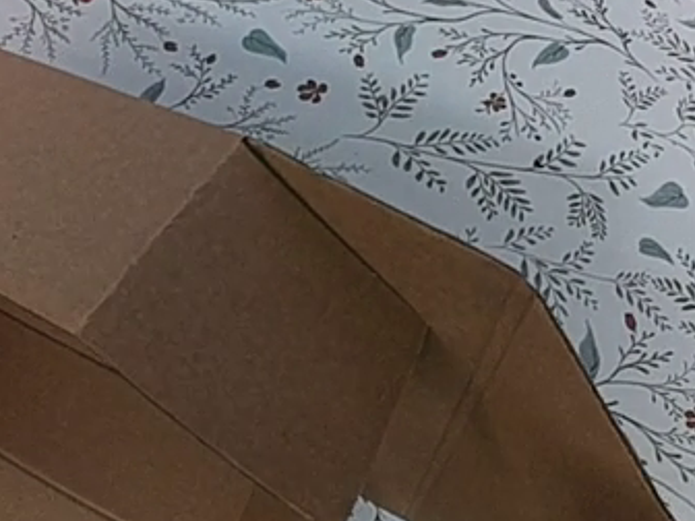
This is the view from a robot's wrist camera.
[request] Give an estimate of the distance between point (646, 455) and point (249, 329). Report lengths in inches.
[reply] 10.3 in
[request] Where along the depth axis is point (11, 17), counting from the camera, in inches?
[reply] 16.0 in
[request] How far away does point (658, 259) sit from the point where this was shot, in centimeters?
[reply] 36.6 cm
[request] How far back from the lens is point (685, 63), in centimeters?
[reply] 43.3 cm
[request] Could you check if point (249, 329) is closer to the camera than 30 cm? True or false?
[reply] true
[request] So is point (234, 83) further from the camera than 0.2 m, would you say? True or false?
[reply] true
